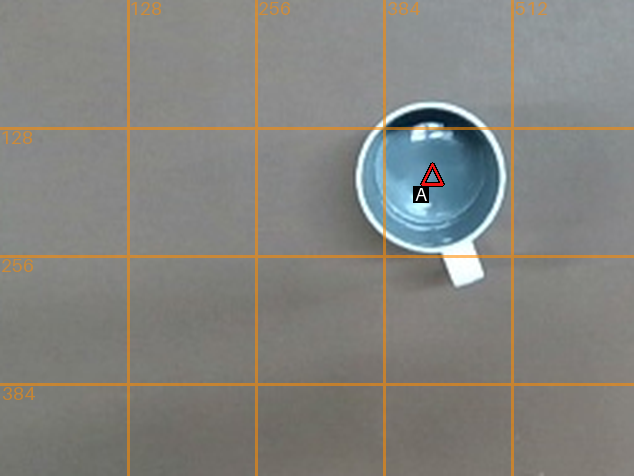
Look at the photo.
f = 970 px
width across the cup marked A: 91 millimetres
